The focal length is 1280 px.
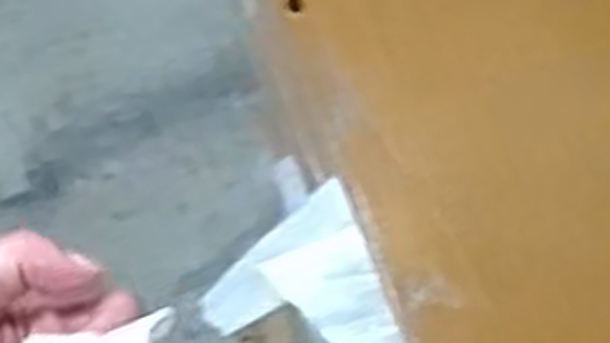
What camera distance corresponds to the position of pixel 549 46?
644mm

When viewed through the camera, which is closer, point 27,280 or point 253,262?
point 27,280

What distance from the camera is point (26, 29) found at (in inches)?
55.03

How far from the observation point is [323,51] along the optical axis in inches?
25.95

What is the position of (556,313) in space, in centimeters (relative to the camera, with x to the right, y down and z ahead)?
(12.3, 6.9, 61.7)

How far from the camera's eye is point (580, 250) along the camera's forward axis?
622mm

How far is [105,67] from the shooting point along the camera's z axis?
54.30 inches

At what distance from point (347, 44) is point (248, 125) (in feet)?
2.376

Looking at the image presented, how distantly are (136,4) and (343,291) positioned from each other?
2.736 ft

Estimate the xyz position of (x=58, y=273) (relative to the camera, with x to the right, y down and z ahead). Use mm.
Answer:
(-84, 35, 443)

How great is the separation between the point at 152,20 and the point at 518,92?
81.5 centimetres

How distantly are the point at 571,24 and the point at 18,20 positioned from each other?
876 millimetres

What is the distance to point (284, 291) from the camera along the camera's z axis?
2.104ft

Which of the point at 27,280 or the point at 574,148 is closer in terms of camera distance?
the point at 27,280

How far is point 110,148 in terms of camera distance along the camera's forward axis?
4.502 feet

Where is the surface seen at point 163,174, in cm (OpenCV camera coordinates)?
(-14.9, 0.3, 136.7)

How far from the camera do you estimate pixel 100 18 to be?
55.08 inches

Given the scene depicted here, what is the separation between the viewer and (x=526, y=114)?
64.0 cm

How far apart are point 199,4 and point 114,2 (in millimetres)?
91

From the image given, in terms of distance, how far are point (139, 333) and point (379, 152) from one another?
262mm
